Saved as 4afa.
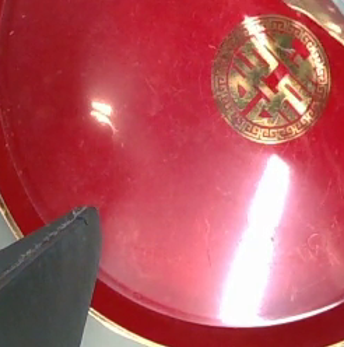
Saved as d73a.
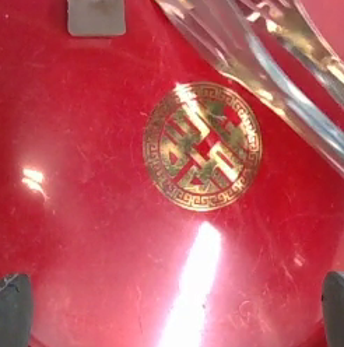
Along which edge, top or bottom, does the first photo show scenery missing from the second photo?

bottom

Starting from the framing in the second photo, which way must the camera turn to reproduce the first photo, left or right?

left

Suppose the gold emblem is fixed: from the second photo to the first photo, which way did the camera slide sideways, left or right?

left

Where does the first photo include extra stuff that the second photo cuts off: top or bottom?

bottom

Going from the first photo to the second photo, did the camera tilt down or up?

up

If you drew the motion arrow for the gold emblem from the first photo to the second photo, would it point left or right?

left

